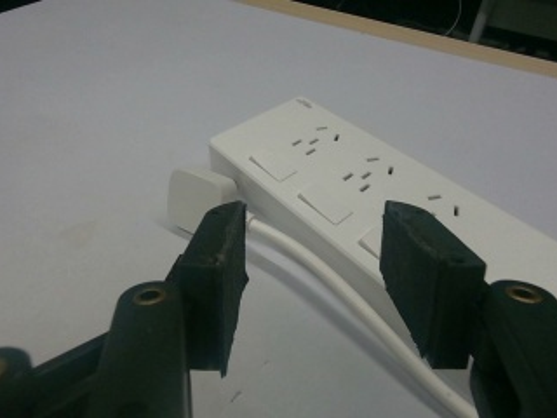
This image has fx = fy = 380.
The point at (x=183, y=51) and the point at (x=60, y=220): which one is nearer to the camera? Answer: The point at (x=60, y=220).
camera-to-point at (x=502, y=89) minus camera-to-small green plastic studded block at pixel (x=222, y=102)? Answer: I can't find the small green plastic studded block in this picture.
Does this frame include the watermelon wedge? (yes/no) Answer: No.
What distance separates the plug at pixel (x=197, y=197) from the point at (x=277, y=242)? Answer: 5 cm.
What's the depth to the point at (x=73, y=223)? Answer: 23 cm.
